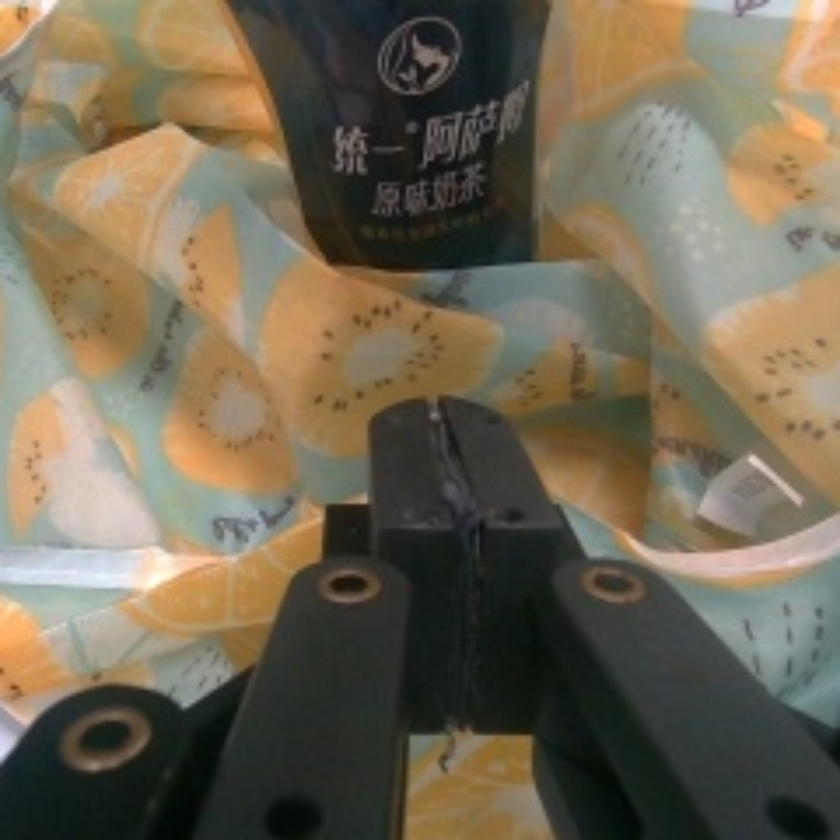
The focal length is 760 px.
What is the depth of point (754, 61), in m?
0.133
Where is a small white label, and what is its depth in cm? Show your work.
Pixel: (743, 491)
Edges: (725, 527), (774, 472)
Apparent span = √((774 − 725)² + (527 − 472)²) = 74 px
Physical span ≈ 1.3 cm
Distance = focal length × physical span ÷ apparent span = 760 × 1.3 ÷ 74 = 13.4 cm
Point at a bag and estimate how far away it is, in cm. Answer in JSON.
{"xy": [785, 358], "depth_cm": 12.2}
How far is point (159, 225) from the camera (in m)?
0.157
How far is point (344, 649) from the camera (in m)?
0.063
